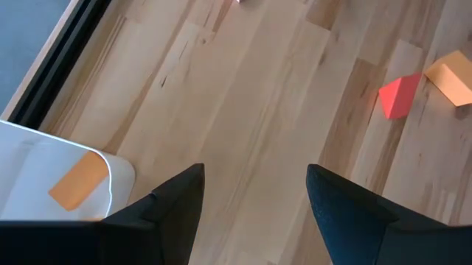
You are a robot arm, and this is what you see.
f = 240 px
**Question:** Robot self-check: advance 200 mm in gripper direction; still short of the orange block at pixel (x=71, y=191)? Format: JSON
**Answer:** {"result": false}

**Question:** left/right distance from the fingertips to the orange block at pixel (x=71, y=191)
(Unit: millimeters) Format: JSON Count right as positive.
**Answer:** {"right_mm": -190}

